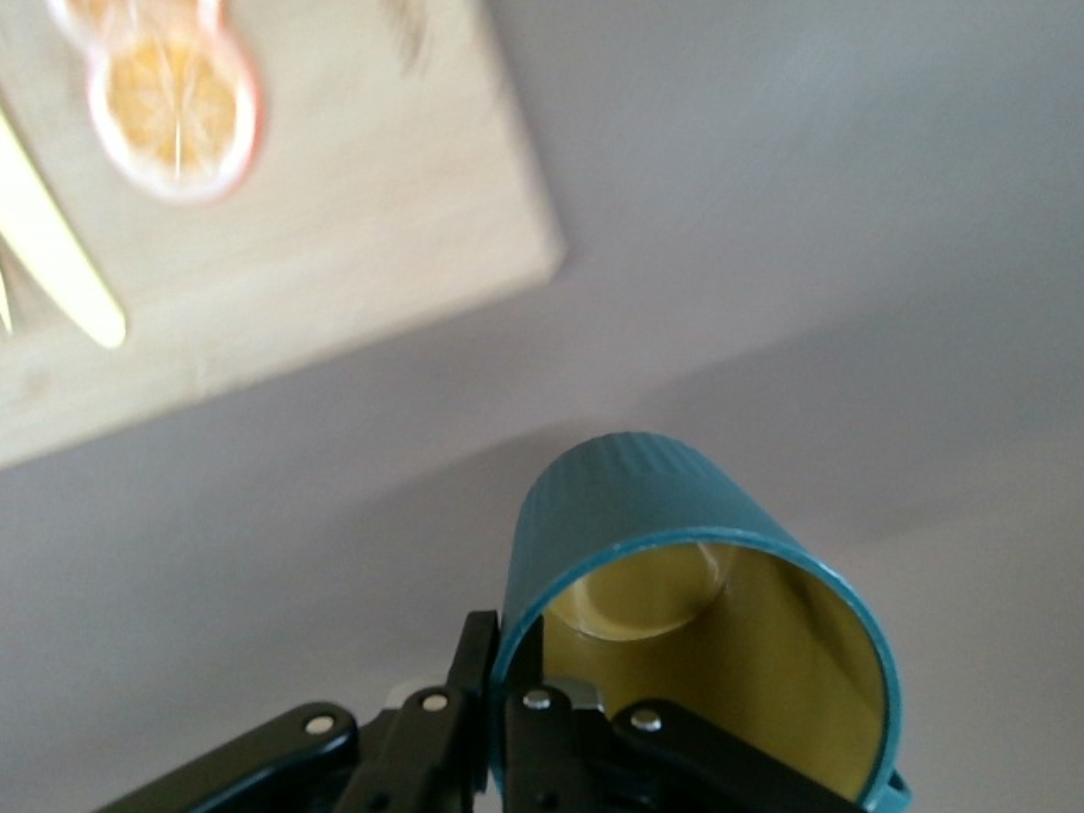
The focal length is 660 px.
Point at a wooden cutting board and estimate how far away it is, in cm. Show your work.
Location: (390, 210)
Edges: (77, 232), (558, 232)
Apparent size = 558 − 77 = 481 px
True size ≈ 17.6 cm
Distance = focal length × true size / apparent size = 660 × 17.6 / 481 = 24.1 cm
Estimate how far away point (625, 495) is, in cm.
14.5
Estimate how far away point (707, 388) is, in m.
0.275
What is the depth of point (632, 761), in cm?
10.5
